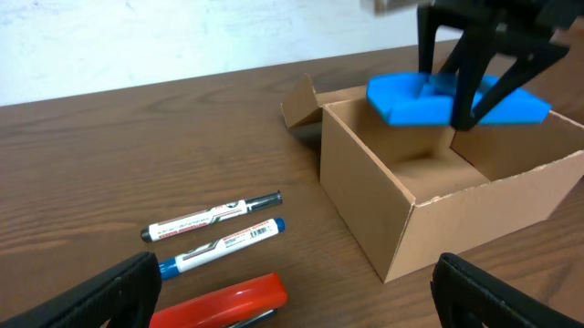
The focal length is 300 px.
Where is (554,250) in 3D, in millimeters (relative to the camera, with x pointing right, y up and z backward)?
(240, -79, -271)

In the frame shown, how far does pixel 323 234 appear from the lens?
0.288m

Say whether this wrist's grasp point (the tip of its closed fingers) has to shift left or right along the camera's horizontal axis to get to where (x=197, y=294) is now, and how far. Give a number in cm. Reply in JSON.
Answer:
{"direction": "left", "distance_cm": 7.9}

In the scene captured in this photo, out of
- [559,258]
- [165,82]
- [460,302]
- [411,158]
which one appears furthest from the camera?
[165,82]

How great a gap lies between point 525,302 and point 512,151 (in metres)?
0.309

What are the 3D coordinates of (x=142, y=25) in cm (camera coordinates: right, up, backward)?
(-25.3, 23.3, -49.2)

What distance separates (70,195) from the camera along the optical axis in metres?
0.332

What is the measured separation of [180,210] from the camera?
12.34 inches

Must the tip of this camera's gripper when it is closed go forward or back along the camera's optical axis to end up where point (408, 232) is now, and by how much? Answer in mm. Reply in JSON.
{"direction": "forward", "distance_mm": 105}

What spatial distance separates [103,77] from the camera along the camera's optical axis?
0.519 metres

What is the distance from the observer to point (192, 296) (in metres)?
0.242

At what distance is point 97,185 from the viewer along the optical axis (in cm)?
34.5

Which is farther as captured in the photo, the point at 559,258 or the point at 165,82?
the point at 165,82

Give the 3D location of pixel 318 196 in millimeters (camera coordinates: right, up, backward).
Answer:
(28, -35, -328)

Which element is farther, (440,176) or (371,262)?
(440,176)

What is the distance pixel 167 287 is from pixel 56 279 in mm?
101

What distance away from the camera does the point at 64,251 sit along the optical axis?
0.908 feet

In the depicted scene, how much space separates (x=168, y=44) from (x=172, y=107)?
13.1 cm

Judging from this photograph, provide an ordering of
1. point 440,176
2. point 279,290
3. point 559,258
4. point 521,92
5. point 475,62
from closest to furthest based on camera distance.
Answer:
point 475,62, point 279,290, point 521,92, point 559,258, point 440,176

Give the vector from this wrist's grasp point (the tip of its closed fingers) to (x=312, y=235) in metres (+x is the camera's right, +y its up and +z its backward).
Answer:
(0.019, -0.035, -0.192)

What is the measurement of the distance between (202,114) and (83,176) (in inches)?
7.12

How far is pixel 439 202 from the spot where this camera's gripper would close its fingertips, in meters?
0.132

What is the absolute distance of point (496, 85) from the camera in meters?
0.211

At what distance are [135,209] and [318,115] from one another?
22.0cm

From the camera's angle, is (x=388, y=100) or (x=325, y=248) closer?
(x=388, y=100)

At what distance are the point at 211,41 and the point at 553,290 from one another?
577 mm

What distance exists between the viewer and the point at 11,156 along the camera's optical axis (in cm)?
39.0
